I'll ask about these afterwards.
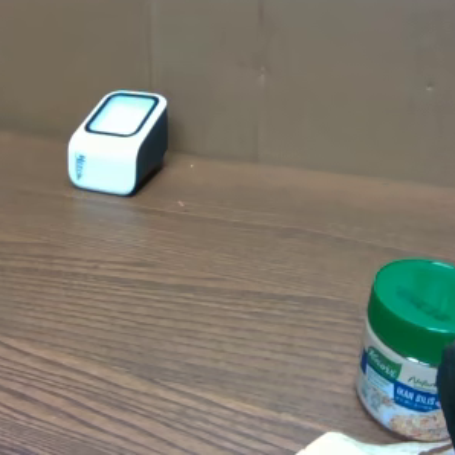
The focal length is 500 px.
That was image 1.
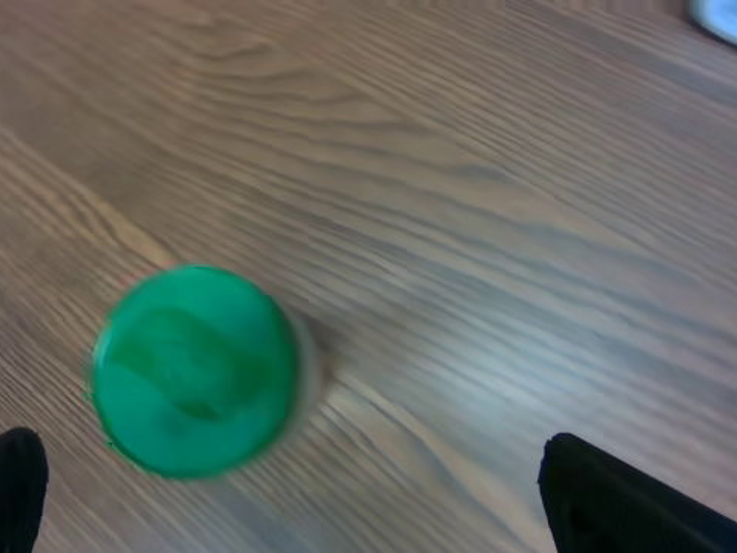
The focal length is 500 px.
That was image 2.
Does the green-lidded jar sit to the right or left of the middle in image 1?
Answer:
right
